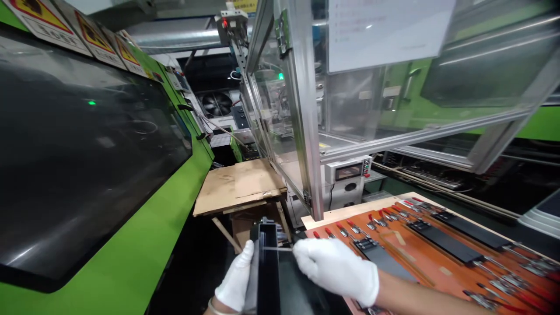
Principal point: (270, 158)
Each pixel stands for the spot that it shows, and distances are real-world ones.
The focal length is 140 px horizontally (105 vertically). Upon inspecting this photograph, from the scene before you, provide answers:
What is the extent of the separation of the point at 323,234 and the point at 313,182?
0.604 metres

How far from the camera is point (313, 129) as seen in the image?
269 mm

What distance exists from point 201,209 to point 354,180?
3.725ft

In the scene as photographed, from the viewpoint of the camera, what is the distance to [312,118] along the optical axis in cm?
25.5

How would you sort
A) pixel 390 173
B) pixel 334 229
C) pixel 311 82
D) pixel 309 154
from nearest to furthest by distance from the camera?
pixel 311 82 → pixel 309 154 → pixel 334 229 → pixel 390 173

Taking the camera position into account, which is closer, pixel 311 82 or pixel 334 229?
pixel 311 82

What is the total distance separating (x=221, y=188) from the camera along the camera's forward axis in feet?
2.719

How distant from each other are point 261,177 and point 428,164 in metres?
2.022

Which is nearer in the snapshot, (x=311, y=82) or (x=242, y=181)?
(x=311, y=82)

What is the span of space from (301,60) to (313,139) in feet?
0.551

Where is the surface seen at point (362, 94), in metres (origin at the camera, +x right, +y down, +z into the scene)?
(0.576, -0.527, 0.861)

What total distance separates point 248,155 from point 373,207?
3.125 metres

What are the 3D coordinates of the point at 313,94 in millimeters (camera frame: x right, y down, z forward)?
(73, -144, 233)

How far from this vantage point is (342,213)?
86.7 cm

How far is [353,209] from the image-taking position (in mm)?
894

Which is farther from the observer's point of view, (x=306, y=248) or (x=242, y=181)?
(x=242, y=181)

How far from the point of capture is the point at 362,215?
30.43 inches

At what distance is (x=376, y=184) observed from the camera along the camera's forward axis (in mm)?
1495

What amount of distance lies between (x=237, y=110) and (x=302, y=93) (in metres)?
4.334

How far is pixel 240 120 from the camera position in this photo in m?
4.212

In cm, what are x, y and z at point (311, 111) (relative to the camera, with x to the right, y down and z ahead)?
(7.4, -11.1, 24.9)

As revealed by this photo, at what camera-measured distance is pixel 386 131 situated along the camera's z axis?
6.586 feet

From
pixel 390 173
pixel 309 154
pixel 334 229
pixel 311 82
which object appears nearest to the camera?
pixel 311 82
